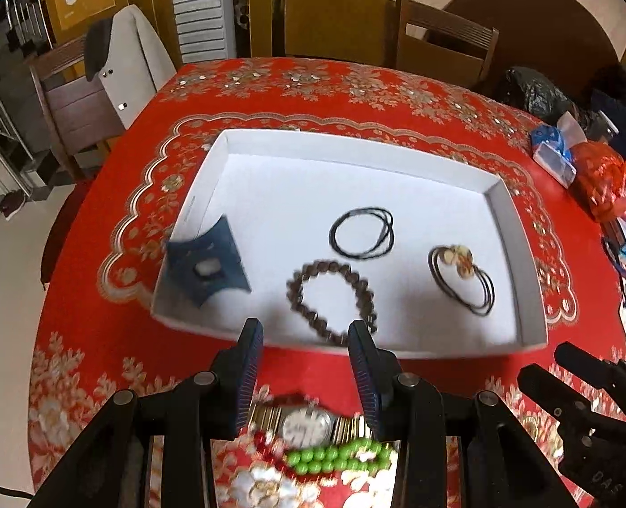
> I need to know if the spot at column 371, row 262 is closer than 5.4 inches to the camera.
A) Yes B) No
B
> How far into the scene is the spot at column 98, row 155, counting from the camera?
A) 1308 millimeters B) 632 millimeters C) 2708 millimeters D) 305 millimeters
A
